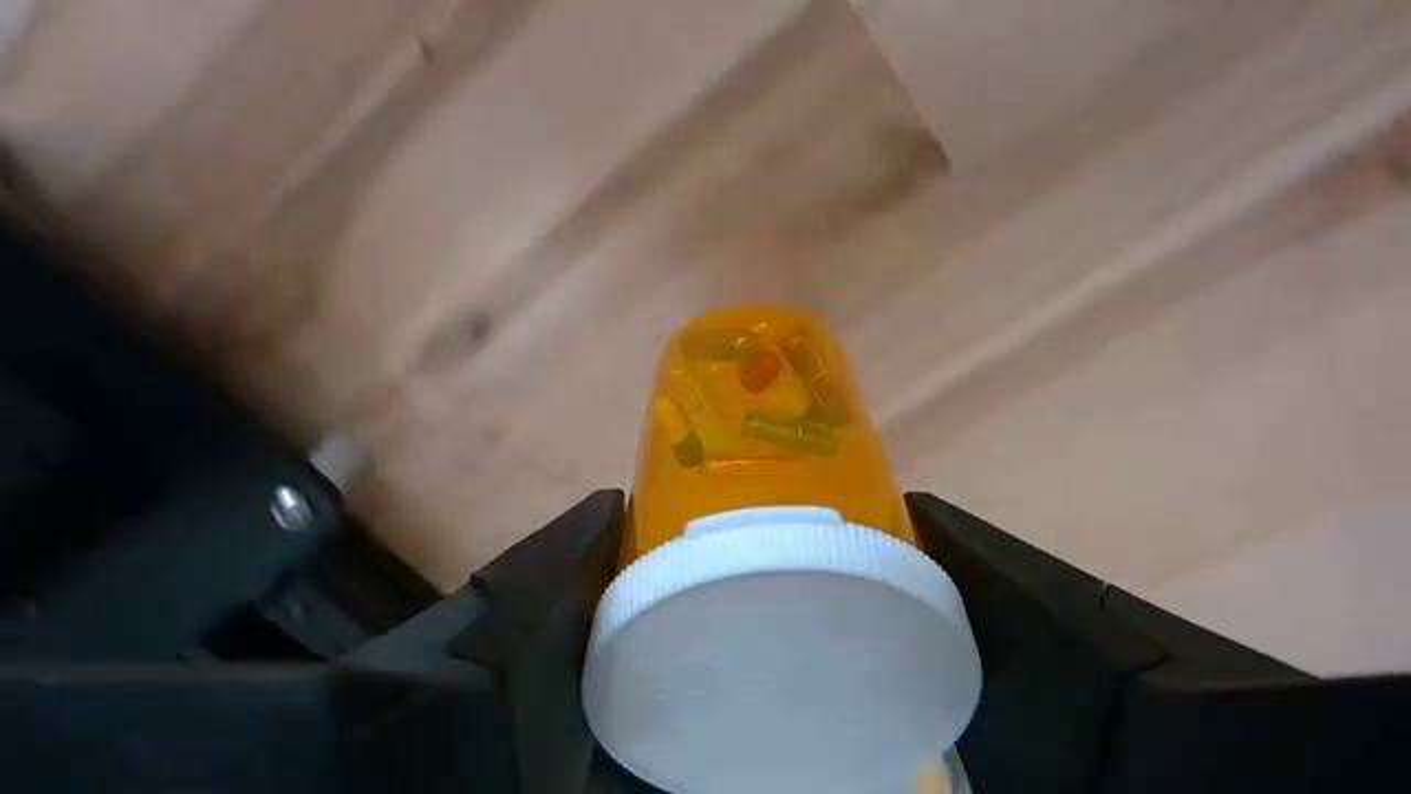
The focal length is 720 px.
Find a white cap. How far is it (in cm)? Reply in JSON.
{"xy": [781, 671], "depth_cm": 7.9}
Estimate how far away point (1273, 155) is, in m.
0.145
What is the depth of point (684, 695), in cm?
8.0
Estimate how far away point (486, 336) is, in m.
0.175
